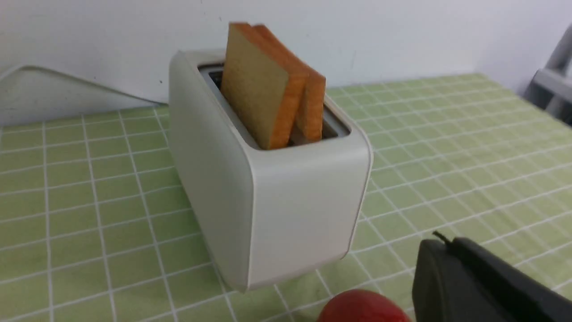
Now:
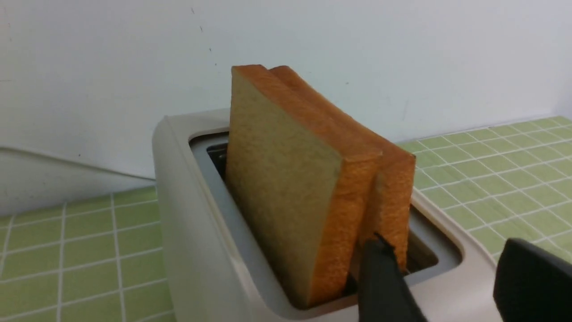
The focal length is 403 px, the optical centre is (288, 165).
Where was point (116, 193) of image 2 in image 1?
[122, 109]
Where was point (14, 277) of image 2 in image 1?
[56, 162]
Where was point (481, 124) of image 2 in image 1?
[413, 75]
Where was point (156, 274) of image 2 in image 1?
[160, 165]
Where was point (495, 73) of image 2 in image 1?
[426, 32]
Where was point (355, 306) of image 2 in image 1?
[293, 149]
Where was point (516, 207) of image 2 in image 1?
[425, 137]
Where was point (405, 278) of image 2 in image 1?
[319, 142]
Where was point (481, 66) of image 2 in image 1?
[414, 26]
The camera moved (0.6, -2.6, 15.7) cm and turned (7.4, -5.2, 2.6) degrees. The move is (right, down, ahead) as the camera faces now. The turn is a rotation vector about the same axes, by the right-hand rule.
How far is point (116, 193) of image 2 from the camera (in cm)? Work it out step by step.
In image 1: (122, 109)
Lens distortion: small
Corrected for the turn = (122, 109) rotated by (-7.4, 5.2, -2.6) degrees = (163, 169)
Parallax in x = 163 - 116 = 47 px
Pixels from centre = 163 - 288 = -125 px
Depth = (focal length * move right - pixels from centre * move ahead) / parallax = (403 * 0.6 - (-125) * 15.7) / 47 = (241.8 - (-1962.5)) / 47 = 2204.3 / 47 = 46.9 cm
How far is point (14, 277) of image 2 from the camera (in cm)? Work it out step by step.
In image 1: (56, 162)
Lens distortion: small
Corrected for the turn = (56, 162) rotated by (-7.4, 5.2, -2.6) degrees = (102, 223)
Parallax in x = 102 - 14 = 88 px
Pixels from centre = 102 - 288 = -186 px
Depth = (focal length * move right - pixels from centre * move ahead) / parallax = (403 * 0.6 - (-186) * 15.7) / 88 = (241.8 - (-2920.2)) / 88 = 3162 / 88 = 35.9 cm
